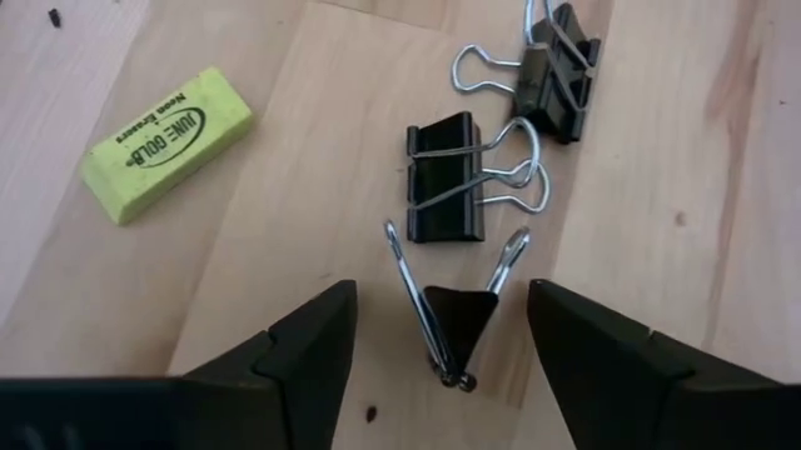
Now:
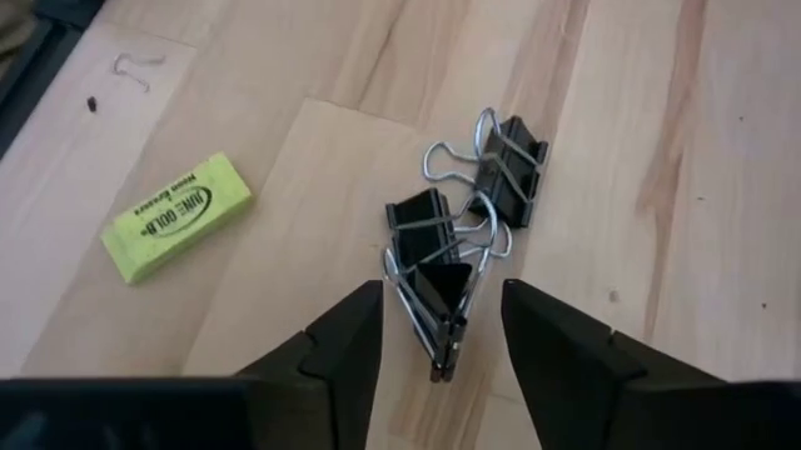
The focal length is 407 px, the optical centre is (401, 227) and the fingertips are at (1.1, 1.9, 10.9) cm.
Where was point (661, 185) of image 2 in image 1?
[735, 87]
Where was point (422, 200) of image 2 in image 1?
[450, 126]
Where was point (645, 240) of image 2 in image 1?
[716, 153]
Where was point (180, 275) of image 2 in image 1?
[177, 211]
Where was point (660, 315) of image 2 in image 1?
[735, 239]
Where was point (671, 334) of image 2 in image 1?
[749, 261]
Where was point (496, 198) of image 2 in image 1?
[543, 105]
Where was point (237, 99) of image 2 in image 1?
[228, 4]
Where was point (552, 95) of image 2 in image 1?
out of view
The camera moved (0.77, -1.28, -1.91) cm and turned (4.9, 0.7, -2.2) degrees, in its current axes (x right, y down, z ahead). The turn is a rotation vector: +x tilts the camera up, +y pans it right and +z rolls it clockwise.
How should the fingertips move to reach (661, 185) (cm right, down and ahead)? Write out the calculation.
Same point in image 1: (735, 87)
Lens distortion: small
With the camera's turn undone = (735, 87) rotated by (-4.9, -0.7, 2.2) degrees = (723, 138)
Disparity in x = 723 − 661 = 62 px
Pixels from centre = 723 − 401 = 322 px
Depth = (focal length × move right − pixels from centre × move ahead) / disparity = (407 × 0.77 − 322 × (-1.91)) / 62 = (313.39 − (-615.02)) / 62 = 928.41 / 62 = 15.0 cm
Right of the camera = (x − centre x) × depth / focal length = (661 − 401) × 15.0 / 407 = 9.6 cm
Down from the camera = (y − centre y) × depth / focal length = (185 − 227) × 15.0 / 407 = -1.5 cm
Offset = (right, down, depth) − fingertips = (9.6, -1.5, 15.0) − (1.1, 1.9, 10.9) = (8.5, -3.4, 4.1) cm
Between the fingers? no
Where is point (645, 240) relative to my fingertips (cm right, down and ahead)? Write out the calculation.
Same point in image 1: (716, 153)
Lens distortion: small
With the camera's turn undone = (716, 153) rotated by (-4.9, -0.7, 2.2) degrees = (707, 201)
Disparity in x = 707 − 645 = 62 px
Pixels from centre = 707 − 401 = 306 px
Depth = (focal length × move right − pixels from centre × move ahead) / disparity = (407 × 0.77 − 306 × (-1.91)) / 62 = (313.39 − (-584.46)) / 62 = 897.85 / 62 = 14.5 cm
Right of the camera = (x − centre x) × depth / focal length = (645 − 401) × 14.5 / 407 = 8.7 cm
Down from the camera = (y − centre y) × depth / focal length = (240 − 227) × 14.5 / 407 = 0.5 cm
Offset = (right, down, depth) − fingertips = (8.7, 0.5, 14.5) − (1.1, 1.9, 10.9) = (7.6, -1.4, 3.6) cm
Between the fingers? no
